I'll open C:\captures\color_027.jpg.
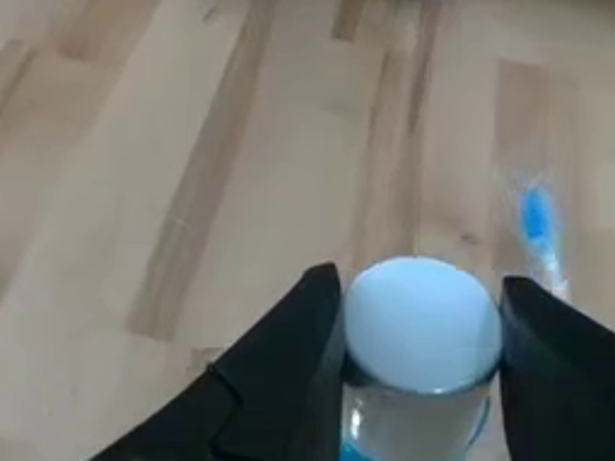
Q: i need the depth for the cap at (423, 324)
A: Seen from the camera, the cap at (423, 324) lies at a depth of 0.101 metres.
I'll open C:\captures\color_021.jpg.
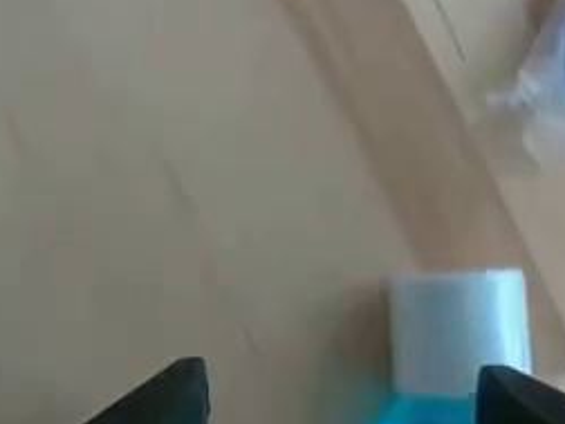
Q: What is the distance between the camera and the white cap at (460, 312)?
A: Looking through the camera, the white cap at (460, 312) is about 0.125 metres away.
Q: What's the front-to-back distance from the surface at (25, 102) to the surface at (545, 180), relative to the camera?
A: Behind the surface at (25, 102), at a greater camera distance, sits the surface at (545, 180), by 0.027 metres.
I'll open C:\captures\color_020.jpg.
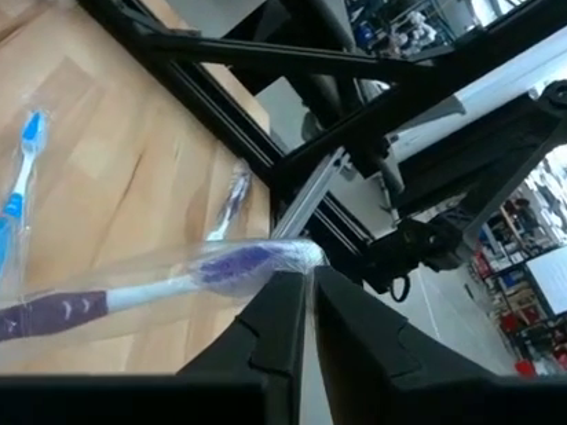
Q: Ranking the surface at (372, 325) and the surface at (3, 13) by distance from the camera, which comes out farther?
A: Depth comparison of the surface at (372, 325) and the surface at (3, 13): the farther is the surface at (3, 13).
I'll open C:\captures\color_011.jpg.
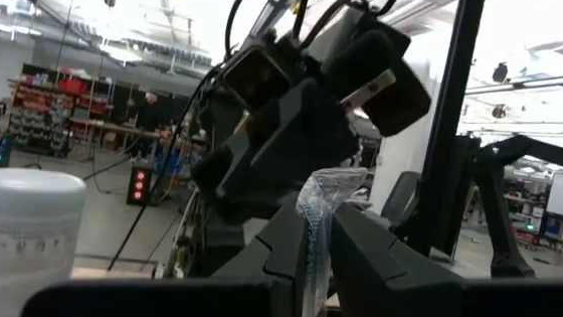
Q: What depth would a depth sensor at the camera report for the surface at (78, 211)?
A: From the viewpoint of this photo, the surface at (78, 211) is 0.377 metres away.
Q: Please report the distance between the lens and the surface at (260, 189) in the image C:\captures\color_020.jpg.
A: The z-distance from the camera to the surface at (260, 189) in the image C:\captures\color_020.jpg is 0.546 metres.
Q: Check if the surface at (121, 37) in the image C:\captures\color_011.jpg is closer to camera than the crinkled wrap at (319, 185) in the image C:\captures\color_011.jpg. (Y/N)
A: N
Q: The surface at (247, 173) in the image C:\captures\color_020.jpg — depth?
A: From where the picture was taken, the surface at (247, 173) in the image C:\captures\color_020.jpg is about 0.524 metres away.
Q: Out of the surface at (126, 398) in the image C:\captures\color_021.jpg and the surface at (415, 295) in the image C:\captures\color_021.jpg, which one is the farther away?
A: Of the pair the surface at (126, 398) in the image C:\captures\color_021.jpg and the surface at (415, 295) in the image C:\captures\color_021.jpg, the one farther out is the surface at (415, 295) in the image C:\captures\color_021.jpg.
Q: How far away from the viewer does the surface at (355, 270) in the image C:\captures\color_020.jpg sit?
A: The picture puts the surface at (355, 270) in the image C:\captures\color_020.jpg at a depth of 0.698 metres.
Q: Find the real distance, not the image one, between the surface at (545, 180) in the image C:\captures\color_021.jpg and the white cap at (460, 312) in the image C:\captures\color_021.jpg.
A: The white cap at (460, 312) in the image C:\captures\color_021.jpg lies at a distance from the surface at (545, 180) in the image C:\captures\color_021.jpg of about 0.037 metres.
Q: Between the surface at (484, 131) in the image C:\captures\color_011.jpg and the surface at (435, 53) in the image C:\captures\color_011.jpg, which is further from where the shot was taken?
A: From the camera's viewpoint, the farther of the surface at (435, 53) in the image C:\captures\color_011.jpg and the surface at (484, 131) in the image C:\captures\color_011.jpg is the surface at (484, 131) in the image C:\captures\color_011.jpg.
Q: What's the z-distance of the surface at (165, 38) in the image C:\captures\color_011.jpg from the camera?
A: The camera sees the surface at (165, 38) in the image C:\captures\color_011.jpg at a depth of 5.036 metres.
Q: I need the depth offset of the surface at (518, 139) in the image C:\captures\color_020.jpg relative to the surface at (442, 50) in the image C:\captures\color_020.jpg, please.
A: Compared with the surface at (442, 50) in the image C:\captures\color_020.jpg, the surface at (518, 139) in the image C:\captures\color_020.jpg is farther from the lens by 0.175 metres.
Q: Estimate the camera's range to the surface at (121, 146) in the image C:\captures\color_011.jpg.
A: The z-distance from the camera to the surface at (121, 146) in the image C:\captures\color_011.jpg is 5.108 metres.
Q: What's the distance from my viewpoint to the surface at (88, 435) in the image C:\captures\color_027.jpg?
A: The estimated depth of the surface at (88, 435) in the image C:\captures\color_027.jpg from the camera is 0.259 metres.
